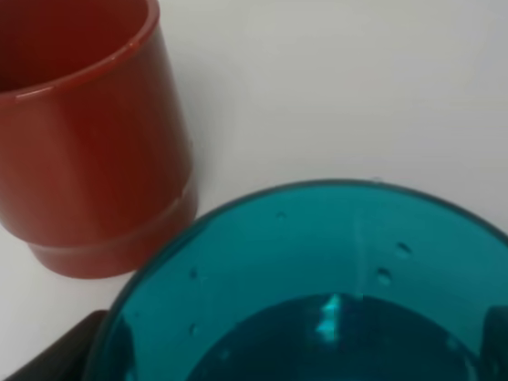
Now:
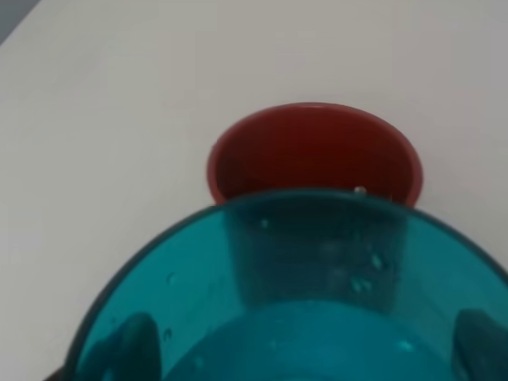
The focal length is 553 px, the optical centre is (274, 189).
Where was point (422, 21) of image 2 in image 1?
out of view
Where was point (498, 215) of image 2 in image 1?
[332, 97]
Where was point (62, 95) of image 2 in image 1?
out of view
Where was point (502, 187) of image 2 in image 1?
[338, 71]
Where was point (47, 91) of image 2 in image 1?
out of view
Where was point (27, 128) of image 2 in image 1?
out of view
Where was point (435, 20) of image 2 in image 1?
out of view
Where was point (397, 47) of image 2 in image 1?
out of view
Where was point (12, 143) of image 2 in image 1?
out of view
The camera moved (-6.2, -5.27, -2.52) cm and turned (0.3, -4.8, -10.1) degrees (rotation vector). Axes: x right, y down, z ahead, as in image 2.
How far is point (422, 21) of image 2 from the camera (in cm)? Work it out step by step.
Match in image 1: out of view, so can't triangulate
Depth by eye ≈ 48.5 cm
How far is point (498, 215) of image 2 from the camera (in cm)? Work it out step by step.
Match in image 1: (332, 97)
Lens distortion: small
Corrected for the turn = (332, 97) rotated by (-0.3, 4.8, 10.1) degrees = (394, 115)
Shift in x = 394 − 498 = -104 px
Pixels from centre = 394 − 274 = 120 px
Depth = (focal length × move right − pixels from centre × move ahead) / shift = (553 × (-6.2) − 120 × (-2.52)) / (-104) = (-3428.6 − (-302.4)) / (-104) = -3126.2 / (-104) = 30.1 cm
